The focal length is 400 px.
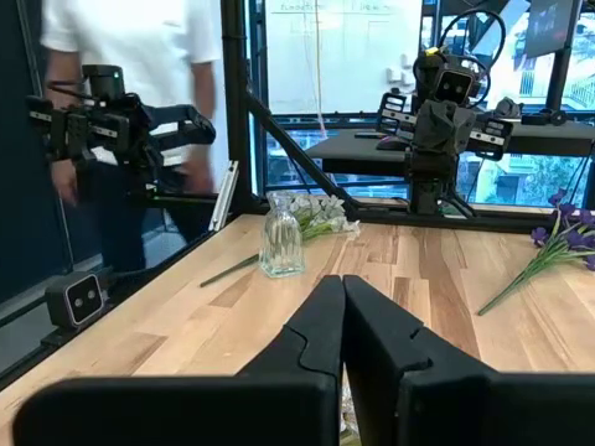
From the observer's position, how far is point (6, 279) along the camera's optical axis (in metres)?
2.080

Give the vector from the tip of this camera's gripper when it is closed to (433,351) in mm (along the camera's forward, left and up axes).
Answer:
(-44, -9, -2)

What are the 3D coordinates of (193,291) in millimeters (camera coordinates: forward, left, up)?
(509, 130, -87)

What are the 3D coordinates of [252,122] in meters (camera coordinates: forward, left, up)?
(0.788, 0.088, 0.197)

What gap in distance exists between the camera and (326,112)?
3.139 metres

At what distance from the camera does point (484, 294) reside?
493mm

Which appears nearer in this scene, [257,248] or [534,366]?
[534,366]

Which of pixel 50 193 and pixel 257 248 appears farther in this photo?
pixel 50 193

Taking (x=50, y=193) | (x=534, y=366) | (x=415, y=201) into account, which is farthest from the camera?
(x=50, y=193)

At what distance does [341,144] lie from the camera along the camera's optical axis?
128.7 cm

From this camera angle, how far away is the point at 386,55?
2.991 meters

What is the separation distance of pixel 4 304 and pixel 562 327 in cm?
245.4

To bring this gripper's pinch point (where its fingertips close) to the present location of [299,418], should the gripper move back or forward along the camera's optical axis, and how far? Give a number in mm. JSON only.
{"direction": "back", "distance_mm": 74}

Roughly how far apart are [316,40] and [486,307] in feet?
9.517

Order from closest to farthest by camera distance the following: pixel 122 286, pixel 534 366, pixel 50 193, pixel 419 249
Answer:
pixel 534 366, pixel 122 286, pixel 419 249, pixel 50 193

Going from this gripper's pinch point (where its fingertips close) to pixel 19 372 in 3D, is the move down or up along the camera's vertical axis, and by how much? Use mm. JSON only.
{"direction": "down", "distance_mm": 116}

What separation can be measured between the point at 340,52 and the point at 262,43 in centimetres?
59.8

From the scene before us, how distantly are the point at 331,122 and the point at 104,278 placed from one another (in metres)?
2.866

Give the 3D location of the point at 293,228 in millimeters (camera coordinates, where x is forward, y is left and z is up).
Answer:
(539, 5, -7)

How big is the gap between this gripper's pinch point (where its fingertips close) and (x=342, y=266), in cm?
47.3

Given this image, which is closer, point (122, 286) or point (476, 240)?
point (122, 286)

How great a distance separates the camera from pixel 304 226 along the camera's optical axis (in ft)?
2.241

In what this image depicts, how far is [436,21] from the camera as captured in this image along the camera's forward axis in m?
3.090

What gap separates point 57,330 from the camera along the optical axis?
421 millimetres

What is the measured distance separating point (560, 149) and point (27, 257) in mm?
2446

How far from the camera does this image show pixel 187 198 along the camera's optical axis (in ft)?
2.859

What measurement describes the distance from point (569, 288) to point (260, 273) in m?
0.405
